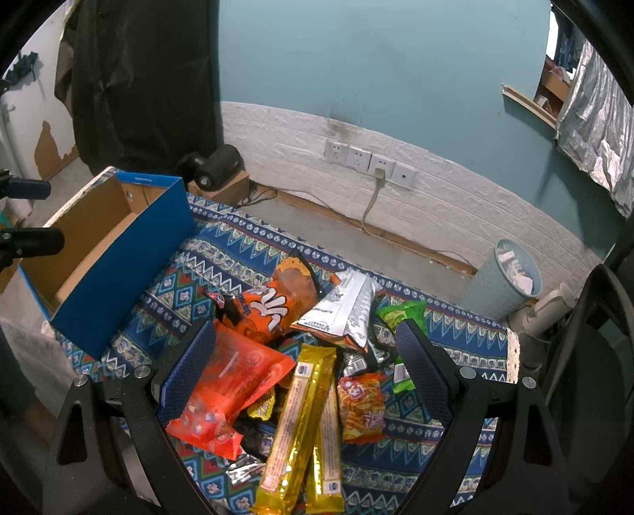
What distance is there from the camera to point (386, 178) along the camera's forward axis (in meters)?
0.815

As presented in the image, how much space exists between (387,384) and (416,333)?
0.850ft

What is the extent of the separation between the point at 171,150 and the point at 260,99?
15.80 inches

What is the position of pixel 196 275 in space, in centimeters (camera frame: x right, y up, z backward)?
(-17.2, -3.0, -35.6)

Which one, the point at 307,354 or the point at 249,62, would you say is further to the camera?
the point at 249,62

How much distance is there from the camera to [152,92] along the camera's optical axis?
560 mm

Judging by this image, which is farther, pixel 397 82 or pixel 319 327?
pixel 397 82

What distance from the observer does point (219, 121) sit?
3.056ft

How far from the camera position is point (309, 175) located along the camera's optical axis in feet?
3.153

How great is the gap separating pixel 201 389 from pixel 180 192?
0.309 metres

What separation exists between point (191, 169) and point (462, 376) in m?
1.086

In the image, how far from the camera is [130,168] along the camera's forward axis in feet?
2.162

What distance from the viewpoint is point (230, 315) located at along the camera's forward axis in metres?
0.273

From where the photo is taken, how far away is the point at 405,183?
0.794 m

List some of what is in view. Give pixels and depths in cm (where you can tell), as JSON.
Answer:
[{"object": "small striped orange packet", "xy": [360, 404], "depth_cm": 23.1}, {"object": "silver bag", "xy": [348, 309], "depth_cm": 25.5}, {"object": "red-orange bag", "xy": [233, 380], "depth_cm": 21.9}, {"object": "green packet", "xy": [400, 313]}, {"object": "orange chips bag", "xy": [278, 306], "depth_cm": 28.6}]

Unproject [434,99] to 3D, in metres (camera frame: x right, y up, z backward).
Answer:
(0.380, 0.467, -0.545)

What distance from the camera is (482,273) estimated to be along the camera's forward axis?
0.687 meters

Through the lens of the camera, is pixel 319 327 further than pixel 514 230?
No
